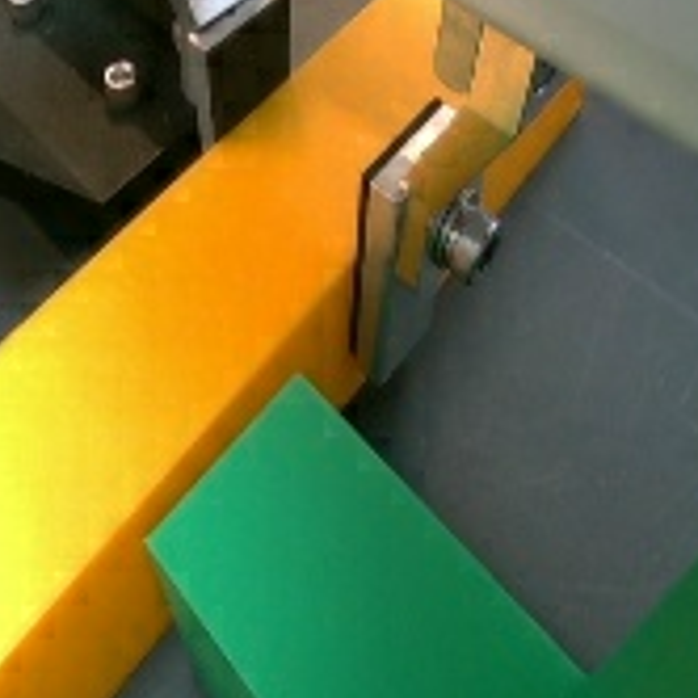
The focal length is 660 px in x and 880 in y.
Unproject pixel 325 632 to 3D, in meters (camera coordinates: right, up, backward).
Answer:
(-0.003, -0.027, -0.082)

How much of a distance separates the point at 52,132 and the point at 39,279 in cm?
3.6

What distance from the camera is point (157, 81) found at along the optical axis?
192 millimetres

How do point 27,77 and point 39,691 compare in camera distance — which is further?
point 27,77

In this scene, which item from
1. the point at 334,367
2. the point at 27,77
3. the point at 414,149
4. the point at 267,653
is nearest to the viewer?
the point at 267,653

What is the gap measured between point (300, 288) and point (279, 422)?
0.03m

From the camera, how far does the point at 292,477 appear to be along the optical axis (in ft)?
0.30

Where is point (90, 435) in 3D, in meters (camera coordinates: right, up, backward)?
(-0.042, -0.010, -0.102)

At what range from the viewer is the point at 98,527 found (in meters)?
0.10

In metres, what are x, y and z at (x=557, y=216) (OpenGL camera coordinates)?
(0.055, 0.026, -0.182)

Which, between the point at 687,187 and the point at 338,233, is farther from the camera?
the point at 687,187

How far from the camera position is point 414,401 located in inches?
6.03

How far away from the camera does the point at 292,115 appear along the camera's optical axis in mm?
138

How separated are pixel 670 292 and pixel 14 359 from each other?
0.496 ft

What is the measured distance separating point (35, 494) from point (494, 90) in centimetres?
8.6

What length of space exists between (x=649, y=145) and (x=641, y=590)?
0.339 ft

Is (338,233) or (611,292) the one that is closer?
(338,233)

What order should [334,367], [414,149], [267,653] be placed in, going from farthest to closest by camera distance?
[334,367], [414,149], [267,653]

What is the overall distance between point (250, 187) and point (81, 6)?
120 mm

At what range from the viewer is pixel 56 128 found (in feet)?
0.60

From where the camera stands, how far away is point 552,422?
0.500 feet

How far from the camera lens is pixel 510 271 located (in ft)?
0.57

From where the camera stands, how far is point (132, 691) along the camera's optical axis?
12.0 centimetres
